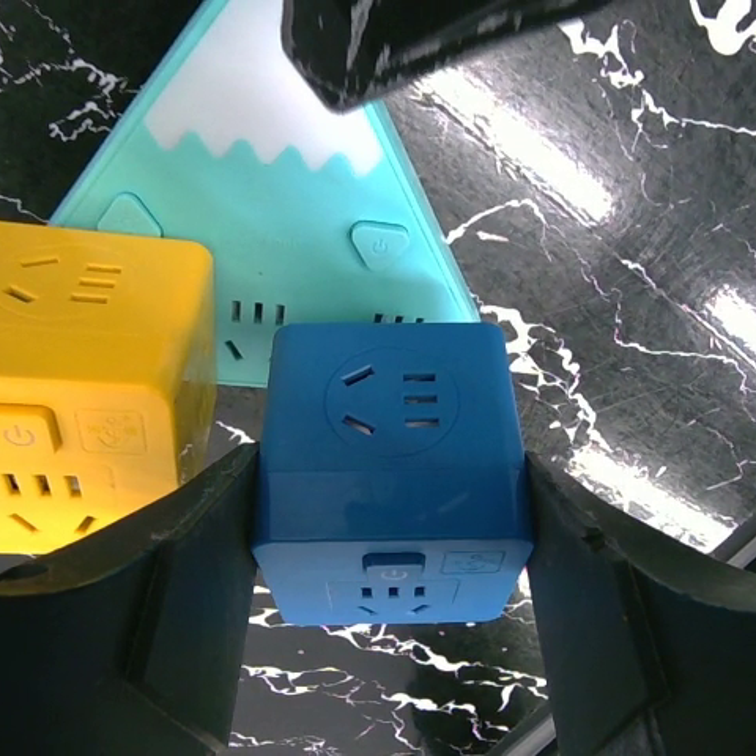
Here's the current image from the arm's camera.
[INFO] further back: the yellow cube seen at (48, 396) or the teal strip seen at (293, 189): teal strip
[INFO] depth at the blue cube seen at (386, 457) (centimetres): 13.1
[INFO] the blue cube seen at (386, 457) width, estimated (centimetres): 5.6
